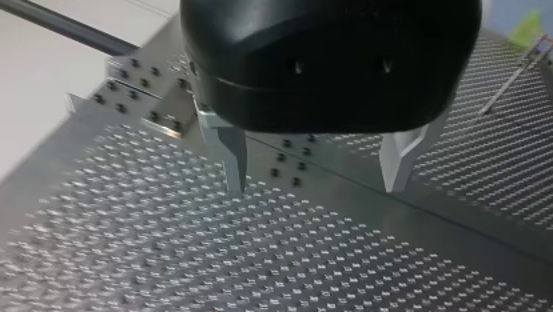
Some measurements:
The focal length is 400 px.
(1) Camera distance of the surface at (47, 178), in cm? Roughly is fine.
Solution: 43 centimetres
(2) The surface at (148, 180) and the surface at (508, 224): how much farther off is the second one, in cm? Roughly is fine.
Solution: 13 centimetres
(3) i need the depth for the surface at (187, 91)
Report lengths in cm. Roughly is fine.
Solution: 57 centimetres
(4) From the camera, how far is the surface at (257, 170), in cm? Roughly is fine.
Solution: 52 centimetres
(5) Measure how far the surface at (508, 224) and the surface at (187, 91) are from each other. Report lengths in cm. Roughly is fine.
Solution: 50 centimetres
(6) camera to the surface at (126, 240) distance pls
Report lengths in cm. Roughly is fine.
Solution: 41 centimetres
